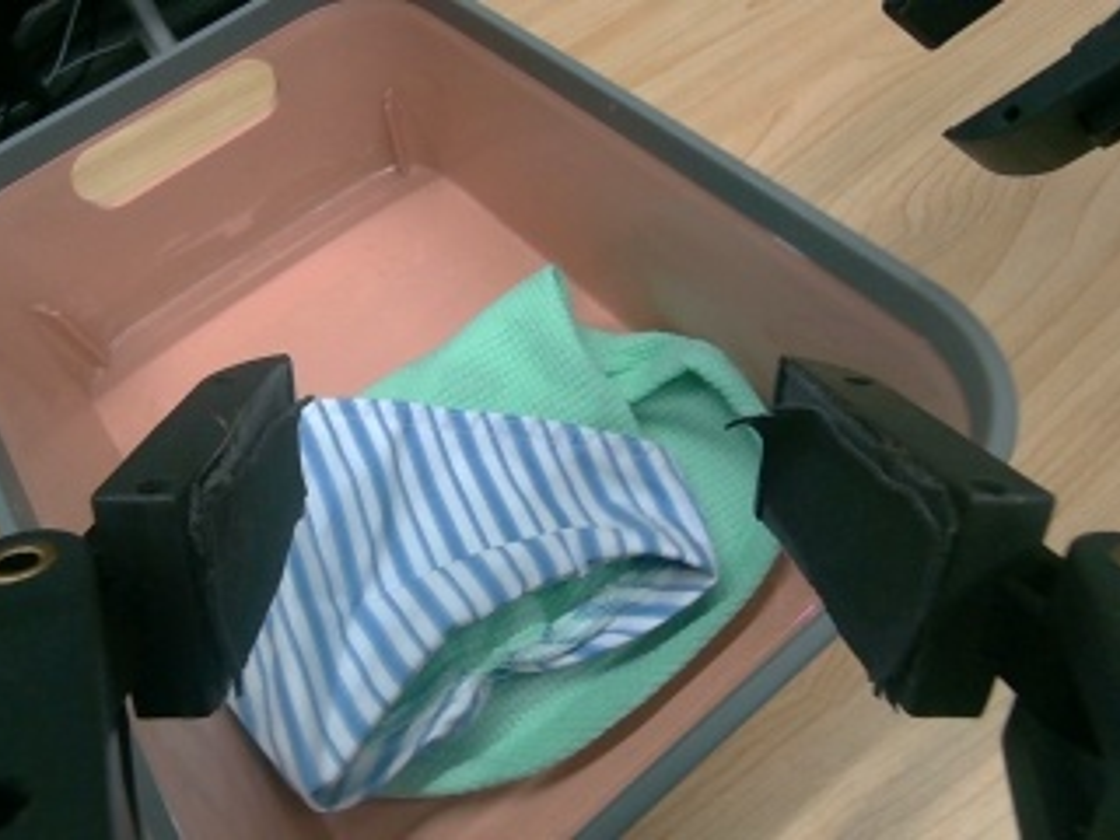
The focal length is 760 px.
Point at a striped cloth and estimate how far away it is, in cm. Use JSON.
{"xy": [498, 551], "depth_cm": 20.5}
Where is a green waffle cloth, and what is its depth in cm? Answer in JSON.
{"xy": [649, 386], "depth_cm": 24.3}
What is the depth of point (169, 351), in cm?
30.4
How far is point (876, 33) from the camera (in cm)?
34.2
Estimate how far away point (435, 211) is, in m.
0.321
